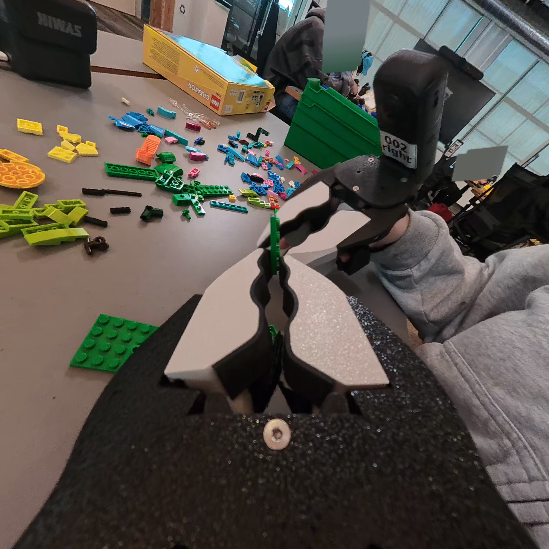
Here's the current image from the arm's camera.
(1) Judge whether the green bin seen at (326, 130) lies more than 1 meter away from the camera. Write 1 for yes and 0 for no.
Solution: 0
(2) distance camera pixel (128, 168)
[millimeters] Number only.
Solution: 245
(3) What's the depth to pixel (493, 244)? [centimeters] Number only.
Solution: 218.4
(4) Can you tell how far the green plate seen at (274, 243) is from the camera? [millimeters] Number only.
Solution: 131
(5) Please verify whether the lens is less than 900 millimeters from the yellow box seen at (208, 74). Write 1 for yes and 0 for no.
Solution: 1
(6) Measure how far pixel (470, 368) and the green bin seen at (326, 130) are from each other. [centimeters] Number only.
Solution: 50.4
